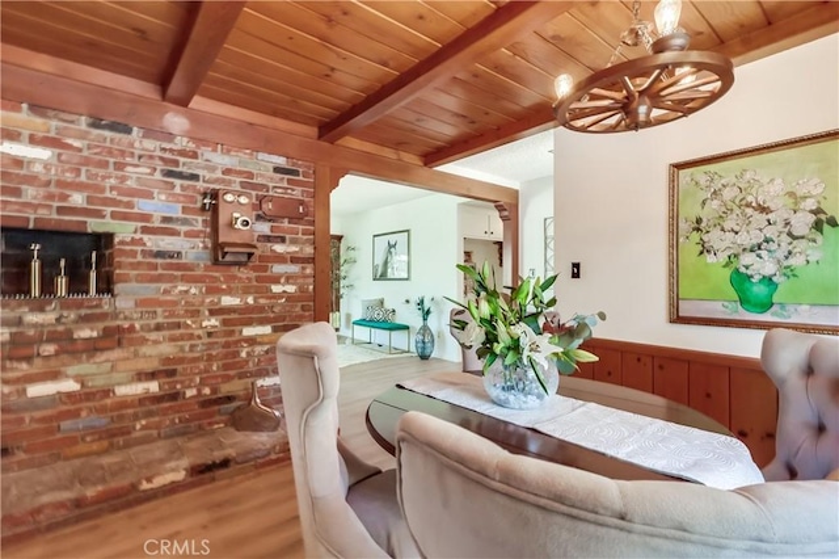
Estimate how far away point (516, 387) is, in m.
1.363
